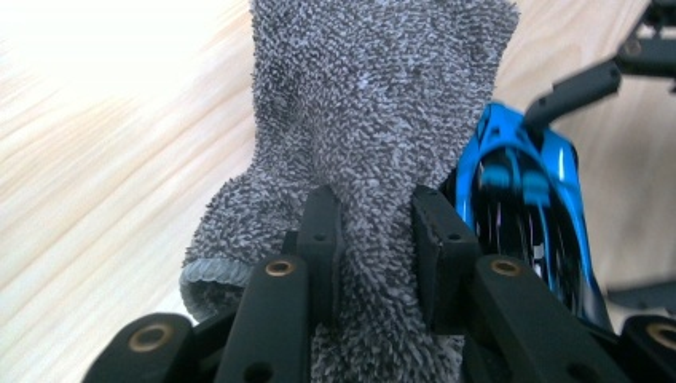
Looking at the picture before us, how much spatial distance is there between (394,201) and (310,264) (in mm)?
27

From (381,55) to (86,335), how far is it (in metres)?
0.150

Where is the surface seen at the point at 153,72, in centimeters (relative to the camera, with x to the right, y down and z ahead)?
(-9.6, -6.2, 18.0)

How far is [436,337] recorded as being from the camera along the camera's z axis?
0.246 feet

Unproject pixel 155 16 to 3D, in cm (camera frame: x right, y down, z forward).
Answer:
(-10.3, -9.8, 19.3)

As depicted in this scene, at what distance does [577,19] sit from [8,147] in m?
0.345

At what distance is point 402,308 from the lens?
0.076m

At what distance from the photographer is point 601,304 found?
0.450 feet

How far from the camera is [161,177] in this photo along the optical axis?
160 mm

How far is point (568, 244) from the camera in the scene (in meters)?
0.140

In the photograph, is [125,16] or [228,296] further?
[125,16]

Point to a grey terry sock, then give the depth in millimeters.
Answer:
(375, 96), 96 millimeters

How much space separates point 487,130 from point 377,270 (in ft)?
0.385

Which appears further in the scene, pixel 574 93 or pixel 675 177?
pixel 675 177

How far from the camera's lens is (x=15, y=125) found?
0.524ft

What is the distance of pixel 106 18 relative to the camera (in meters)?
0.188

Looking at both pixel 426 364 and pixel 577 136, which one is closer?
pixel 426 364

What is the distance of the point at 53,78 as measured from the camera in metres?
0.171

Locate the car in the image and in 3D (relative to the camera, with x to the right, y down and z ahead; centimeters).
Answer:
[517,198], at (7.6, 0.3, 14.7)
